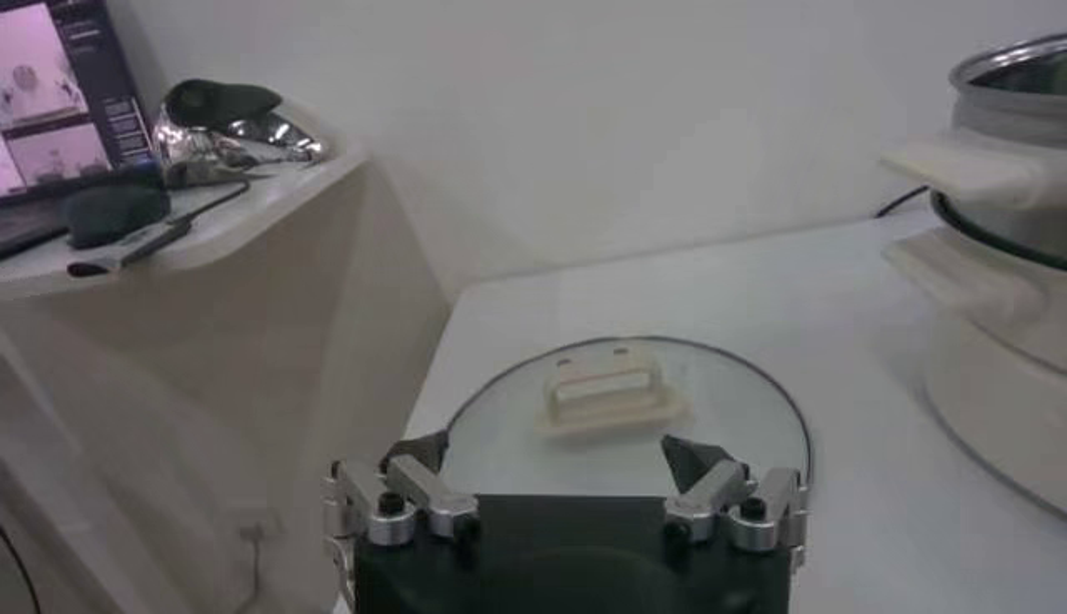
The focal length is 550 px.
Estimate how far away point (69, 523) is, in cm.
84.8
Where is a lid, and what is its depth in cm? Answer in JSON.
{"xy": [557, 431], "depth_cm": 40.0}
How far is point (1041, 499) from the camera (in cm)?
31.3
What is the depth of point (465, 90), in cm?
64.0
